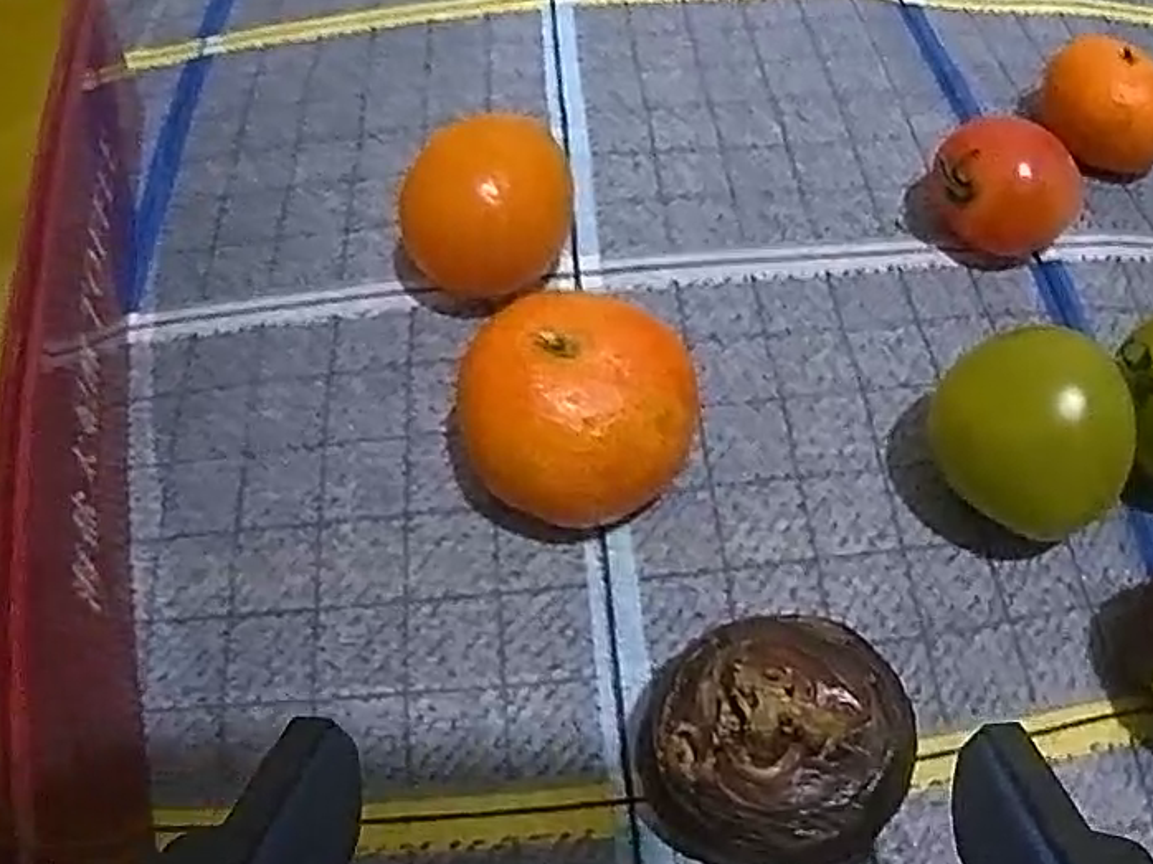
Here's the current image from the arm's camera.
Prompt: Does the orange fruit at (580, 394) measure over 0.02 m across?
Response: Yes

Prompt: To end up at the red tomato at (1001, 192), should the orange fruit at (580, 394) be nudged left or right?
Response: Right

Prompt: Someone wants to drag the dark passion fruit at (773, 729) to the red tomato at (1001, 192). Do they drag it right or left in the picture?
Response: Right

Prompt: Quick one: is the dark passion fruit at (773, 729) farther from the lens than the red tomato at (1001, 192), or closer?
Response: Closer

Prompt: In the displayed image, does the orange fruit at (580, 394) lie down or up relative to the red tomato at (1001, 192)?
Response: Down

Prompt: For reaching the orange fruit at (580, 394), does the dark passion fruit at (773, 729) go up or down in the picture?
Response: Up

